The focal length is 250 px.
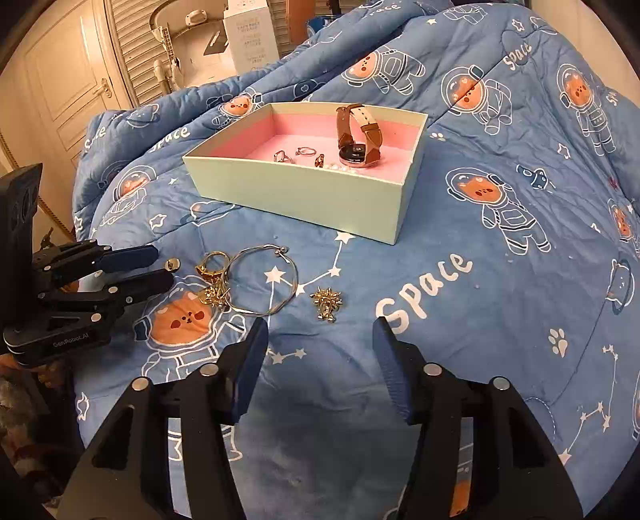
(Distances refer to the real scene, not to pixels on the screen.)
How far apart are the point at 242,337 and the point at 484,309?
0.142 meters

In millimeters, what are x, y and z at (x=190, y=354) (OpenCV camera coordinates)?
(-75, 56, 121)

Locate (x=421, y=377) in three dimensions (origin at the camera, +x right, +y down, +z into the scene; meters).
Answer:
(0.034, 0.040, 0.071)

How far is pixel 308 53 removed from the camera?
0.898 feet

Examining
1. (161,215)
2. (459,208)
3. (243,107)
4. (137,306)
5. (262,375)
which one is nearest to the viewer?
(262,375)

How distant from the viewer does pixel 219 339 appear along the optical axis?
12.9 cm

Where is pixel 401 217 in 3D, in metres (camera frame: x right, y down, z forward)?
(0.052, -0.026, 0.150)

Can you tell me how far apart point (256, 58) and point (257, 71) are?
220 millimetres

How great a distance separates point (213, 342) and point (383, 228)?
0.412 ft

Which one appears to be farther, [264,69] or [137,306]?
[264,69]

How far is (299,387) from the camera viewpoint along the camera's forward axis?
0.357 feet

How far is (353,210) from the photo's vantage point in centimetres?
15.3

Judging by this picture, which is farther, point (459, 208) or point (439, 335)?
point (459, 208)

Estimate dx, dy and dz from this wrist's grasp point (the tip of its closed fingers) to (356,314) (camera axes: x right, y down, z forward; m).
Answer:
(0.020, -0.005, 0.004)

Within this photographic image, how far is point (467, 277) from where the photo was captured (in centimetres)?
13.5

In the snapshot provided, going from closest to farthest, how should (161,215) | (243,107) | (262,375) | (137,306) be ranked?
(262,375)
(137,306)
(161,215)
(243,107)

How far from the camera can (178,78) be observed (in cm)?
81.7

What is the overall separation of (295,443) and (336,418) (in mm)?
23

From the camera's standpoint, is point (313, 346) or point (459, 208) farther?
point (459, 208)

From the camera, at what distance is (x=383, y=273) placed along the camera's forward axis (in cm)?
14.8

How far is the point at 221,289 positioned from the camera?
0.151 meters

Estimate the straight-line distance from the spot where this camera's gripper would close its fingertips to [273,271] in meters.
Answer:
0.051

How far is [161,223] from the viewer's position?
0.669 ft

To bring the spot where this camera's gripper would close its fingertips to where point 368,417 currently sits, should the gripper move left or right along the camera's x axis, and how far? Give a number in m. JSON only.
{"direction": "right", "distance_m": 0.022}

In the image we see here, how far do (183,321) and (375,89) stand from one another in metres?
0.342

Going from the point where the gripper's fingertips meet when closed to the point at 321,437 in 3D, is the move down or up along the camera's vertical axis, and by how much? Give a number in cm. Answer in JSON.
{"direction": "down", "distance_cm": 4.6}

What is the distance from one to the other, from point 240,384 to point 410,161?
0.149 m
